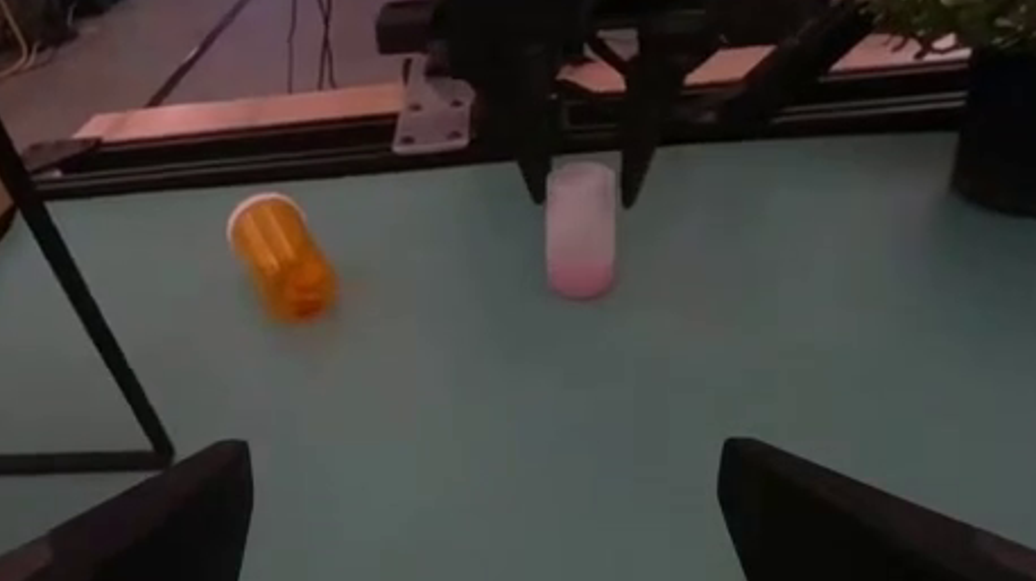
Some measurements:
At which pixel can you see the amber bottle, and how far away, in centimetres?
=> x=283, y=256, 37 cm
